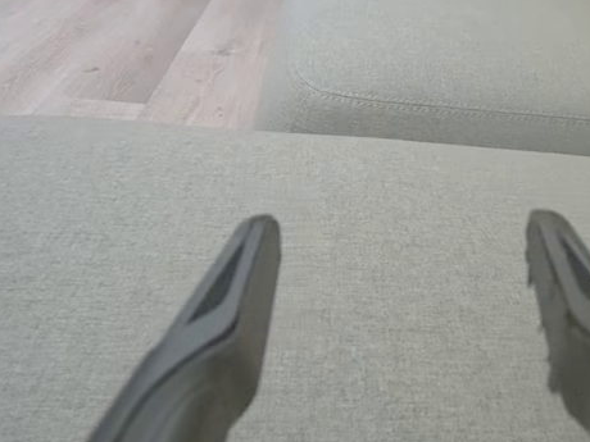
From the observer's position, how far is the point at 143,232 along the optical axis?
333 millimetres

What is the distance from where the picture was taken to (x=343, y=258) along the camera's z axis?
0.32m

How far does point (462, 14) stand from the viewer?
0.73m

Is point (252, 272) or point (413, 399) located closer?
point (252, 272)

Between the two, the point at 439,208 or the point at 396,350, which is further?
the point at 439,208

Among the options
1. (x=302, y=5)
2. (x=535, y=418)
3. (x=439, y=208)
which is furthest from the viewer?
(x=302, y=5)

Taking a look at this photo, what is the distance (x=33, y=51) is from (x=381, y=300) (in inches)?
55.42

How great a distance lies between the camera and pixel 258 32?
1735 millimetres

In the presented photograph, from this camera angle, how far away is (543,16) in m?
0.78

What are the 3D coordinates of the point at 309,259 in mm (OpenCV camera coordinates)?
(8, 19, 314)

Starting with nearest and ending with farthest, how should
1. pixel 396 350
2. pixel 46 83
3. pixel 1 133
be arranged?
pixel 396 350 → pixel 1 133 → pixel 46 83

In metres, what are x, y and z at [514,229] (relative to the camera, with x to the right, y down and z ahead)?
(0.123, 0.005, 0.339)

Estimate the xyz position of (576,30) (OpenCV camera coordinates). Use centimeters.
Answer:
(35.9, -24.5, 74.6)

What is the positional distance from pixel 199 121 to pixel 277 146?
2.784ft

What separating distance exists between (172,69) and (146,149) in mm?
1100

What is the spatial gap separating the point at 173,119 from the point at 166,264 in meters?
0.98

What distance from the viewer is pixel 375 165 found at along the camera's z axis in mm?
407

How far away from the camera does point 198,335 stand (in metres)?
0.08

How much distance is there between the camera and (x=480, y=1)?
0.79 m

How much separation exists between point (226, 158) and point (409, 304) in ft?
0.57

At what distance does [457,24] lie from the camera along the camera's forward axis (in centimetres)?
70.5

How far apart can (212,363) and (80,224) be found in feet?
0.91

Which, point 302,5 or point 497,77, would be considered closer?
point 497,77
